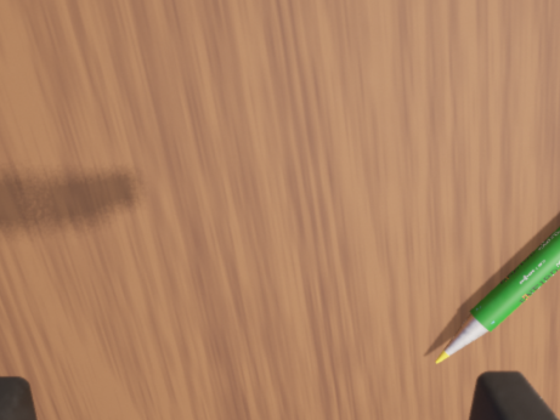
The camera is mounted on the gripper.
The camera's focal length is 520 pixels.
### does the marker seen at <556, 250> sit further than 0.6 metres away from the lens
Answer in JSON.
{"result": false}

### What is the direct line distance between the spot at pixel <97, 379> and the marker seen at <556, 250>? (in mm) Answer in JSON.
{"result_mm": 249}

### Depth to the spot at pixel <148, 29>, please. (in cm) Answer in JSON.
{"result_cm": 22.0}

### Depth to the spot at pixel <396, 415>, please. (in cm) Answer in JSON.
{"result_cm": 30.5}

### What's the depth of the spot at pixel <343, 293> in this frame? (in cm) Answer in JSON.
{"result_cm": 27.3}

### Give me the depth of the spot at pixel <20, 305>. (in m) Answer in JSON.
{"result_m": 0.263}

